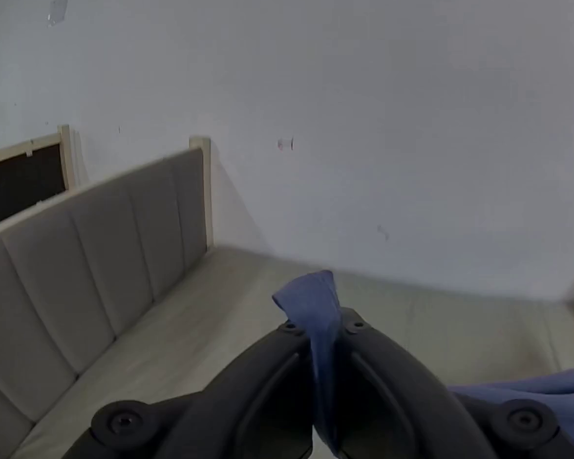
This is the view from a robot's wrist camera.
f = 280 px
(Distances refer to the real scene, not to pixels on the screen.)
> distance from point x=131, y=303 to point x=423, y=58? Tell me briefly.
Looks like 97.4 cm.
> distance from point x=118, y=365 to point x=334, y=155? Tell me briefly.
Looks like 76.8 cm.
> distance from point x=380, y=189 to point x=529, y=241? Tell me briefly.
Looks like 54.4 cm.
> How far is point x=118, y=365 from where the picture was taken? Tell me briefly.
51.8 cm.
